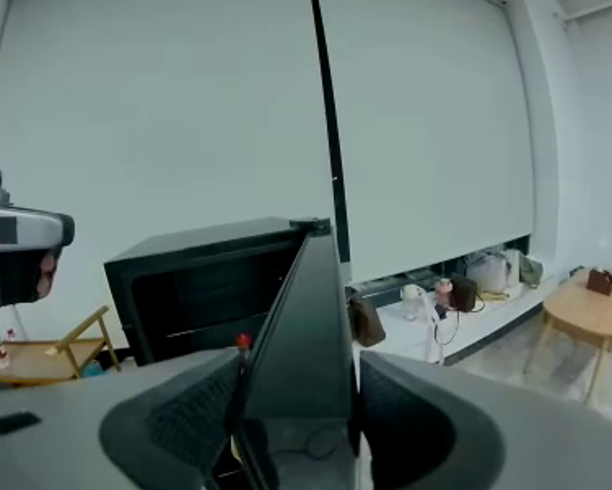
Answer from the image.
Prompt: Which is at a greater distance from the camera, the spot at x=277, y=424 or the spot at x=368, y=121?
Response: the spot at x=368, y=121

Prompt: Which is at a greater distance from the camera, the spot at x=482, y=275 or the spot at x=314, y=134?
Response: the spot at x=482, y=275

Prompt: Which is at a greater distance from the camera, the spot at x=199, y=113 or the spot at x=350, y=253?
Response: the spot at x=350, y=253

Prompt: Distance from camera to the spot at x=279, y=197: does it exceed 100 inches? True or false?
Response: false

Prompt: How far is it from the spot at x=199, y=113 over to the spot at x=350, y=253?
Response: 37.7 inches

